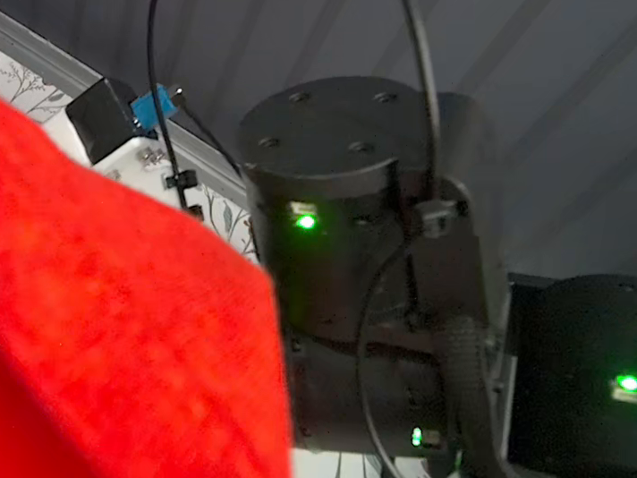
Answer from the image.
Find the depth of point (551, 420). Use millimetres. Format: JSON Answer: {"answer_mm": 209}
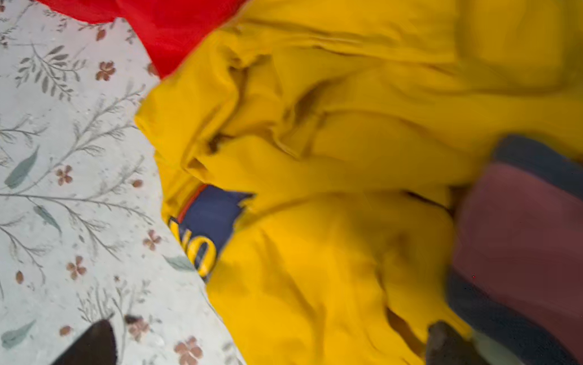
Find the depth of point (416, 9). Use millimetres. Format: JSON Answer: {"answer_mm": 179}
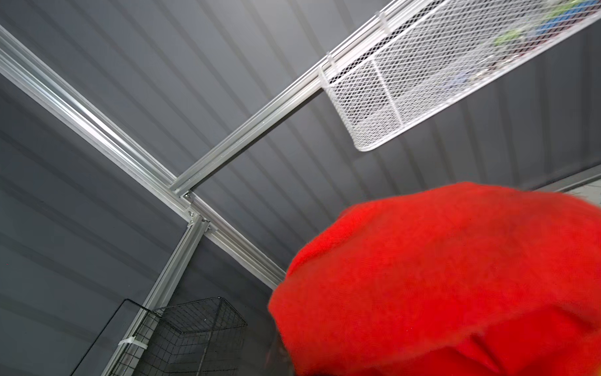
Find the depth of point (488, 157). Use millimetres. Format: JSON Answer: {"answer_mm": 469}
